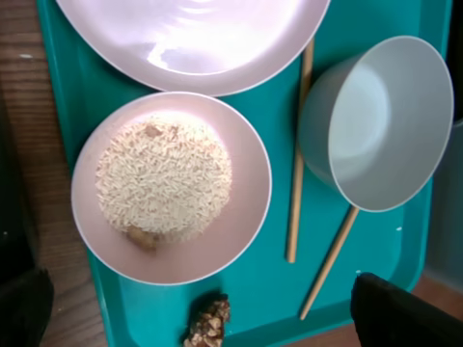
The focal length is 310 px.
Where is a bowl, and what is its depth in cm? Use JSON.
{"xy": [184, 261], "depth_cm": 21.3}
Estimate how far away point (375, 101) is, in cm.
26.0
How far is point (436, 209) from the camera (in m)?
0.30
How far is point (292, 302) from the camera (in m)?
0.29
